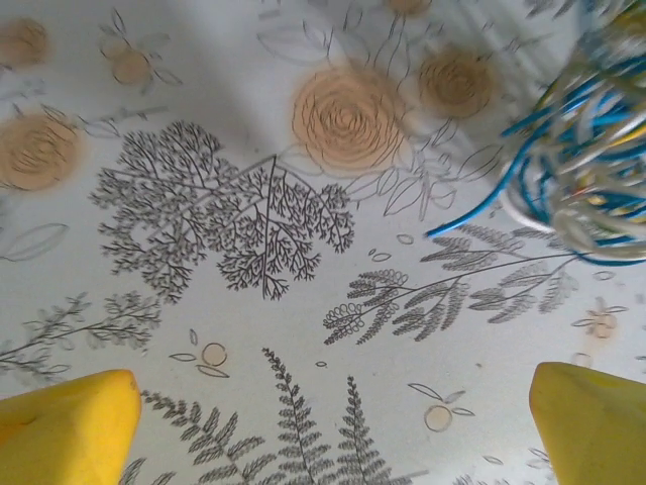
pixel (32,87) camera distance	5.2 inches
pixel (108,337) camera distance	4.8 inches
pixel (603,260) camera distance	5.3 inches
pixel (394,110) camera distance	5.5 inches
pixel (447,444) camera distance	4.8 inches
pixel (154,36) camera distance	5.4 inches
